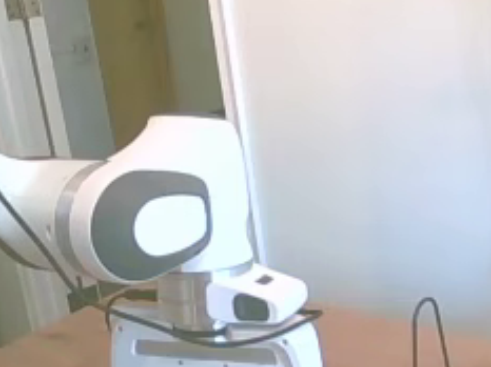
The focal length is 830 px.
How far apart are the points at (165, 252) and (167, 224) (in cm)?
2.1
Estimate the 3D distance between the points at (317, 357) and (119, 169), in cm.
23.6
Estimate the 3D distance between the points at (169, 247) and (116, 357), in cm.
18.2
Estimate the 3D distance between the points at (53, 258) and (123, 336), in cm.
13.3
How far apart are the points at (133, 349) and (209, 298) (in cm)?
11.5
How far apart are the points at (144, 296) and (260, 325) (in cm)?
12.6
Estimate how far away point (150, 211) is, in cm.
62.1
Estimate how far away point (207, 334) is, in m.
0.71
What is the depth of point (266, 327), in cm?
68.9
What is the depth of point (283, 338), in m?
0.69
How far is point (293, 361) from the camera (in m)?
0.69
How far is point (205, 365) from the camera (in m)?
0.73
